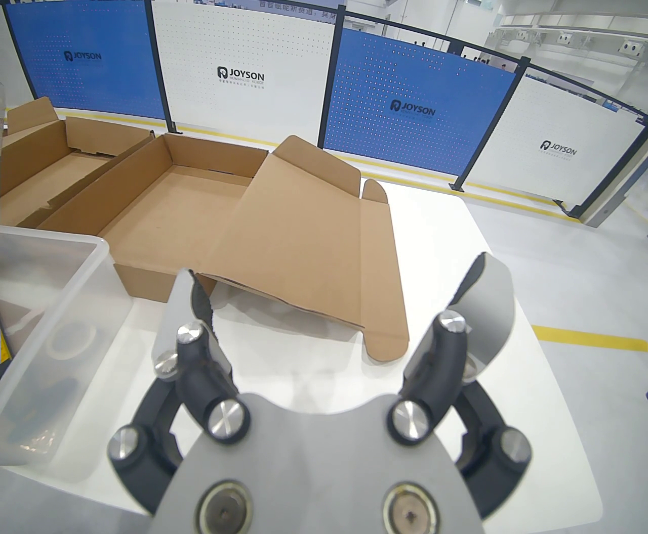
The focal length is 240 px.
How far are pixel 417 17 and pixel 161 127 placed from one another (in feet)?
8.780

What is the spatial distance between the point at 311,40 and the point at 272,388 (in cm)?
238.5

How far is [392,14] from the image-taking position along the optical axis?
197.0cm

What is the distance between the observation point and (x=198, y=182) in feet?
1.550

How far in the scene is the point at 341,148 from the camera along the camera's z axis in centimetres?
238.4

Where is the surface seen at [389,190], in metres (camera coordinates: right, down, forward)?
(0.154, -0.155, 0.566)

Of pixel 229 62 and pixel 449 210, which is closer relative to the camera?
pixel 449 210

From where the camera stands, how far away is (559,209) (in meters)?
2.477

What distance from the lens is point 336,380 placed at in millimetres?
269

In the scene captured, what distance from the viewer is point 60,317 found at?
0.174 metres

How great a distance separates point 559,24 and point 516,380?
3.736 meters

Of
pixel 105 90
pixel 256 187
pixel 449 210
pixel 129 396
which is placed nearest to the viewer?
pixel 129 396

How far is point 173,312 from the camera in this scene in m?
0.091

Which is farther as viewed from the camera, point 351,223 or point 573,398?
point 573,398

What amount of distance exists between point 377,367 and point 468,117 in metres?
2.512

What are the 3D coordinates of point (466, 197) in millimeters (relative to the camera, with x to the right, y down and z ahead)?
(1357, -559, 2262)

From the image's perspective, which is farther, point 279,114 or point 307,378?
point 279,114

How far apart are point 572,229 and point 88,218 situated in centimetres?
334.4

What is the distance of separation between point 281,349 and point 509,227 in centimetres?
242.0

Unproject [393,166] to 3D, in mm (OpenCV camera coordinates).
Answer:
(714, -921, 2457)

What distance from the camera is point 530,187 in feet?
7.825

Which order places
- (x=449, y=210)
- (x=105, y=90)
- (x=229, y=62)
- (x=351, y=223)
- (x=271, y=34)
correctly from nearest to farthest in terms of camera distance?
(x=351, y=223) → (x=449, y=210) → (x=271, y=34) → (x=229, y=62) → (x=105, y=90)

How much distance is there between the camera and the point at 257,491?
0.048 m
